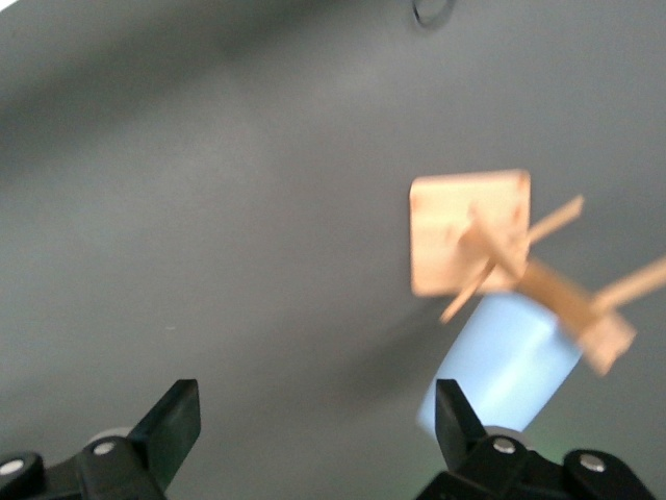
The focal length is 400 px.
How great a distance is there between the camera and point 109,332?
2.128ft

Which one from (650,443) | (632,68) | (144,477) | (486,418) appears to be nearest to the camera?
(144,477)

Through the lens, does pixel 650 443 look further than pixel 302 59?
Yes

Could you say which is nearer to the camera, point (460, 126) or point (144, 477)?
point (144, 477)

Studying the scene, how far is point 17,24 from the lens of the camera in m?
0.557

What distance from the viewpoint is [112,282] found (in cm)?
63.0

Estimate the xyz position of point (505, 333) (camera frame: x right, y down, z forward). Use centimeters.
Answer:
(11.8, 5.7, 28.0)

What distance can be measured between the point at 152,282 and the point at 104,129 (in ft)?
0.772

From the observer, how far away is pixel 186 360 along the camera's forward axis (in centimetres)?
65.0

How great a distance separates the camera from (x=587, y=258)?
571mm

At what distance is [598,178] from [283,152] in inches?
17.18

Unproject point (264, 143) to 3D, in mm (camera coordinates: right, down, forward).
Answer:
(-100, -153, 568)

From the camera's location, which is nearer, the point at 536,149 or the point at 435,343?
the point at 536,149

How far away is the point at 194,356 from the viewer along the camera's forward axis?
647 millimetres

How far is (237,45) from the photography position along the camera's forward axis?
1.779 ft

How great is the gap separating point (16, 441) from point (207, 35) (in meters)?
0.757

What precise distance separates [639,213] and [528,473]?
59.9 centimetres

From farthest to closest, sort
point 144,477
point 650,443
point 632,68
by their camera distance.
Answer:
1. point 650,443
2. point 632,68
3. point 144,477

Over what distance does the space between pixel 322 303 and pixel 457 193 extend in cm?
25.4

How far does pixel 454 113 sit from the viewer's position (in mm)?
542

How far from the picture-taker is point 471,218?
0.562 m

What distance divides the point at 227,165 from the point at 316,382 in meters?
0.362

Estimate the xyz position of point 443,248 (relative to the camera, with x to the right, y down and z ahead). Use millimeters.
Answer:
(154, -4, 576)
